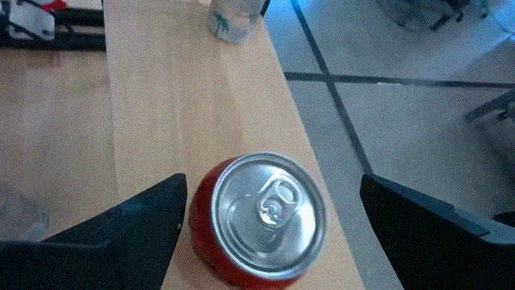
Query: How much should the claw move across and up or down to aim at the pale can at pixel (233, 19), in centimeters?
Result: 3.6 cm to the left, 8.2 cm up.
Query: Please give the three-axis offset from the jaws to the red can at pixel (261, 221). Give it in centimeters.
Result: 0.8 cm to the left, 2.8 cm down, 1.3 cm forward.
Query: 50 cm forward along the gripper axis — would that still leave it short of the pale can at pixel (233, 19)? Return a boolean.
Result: False
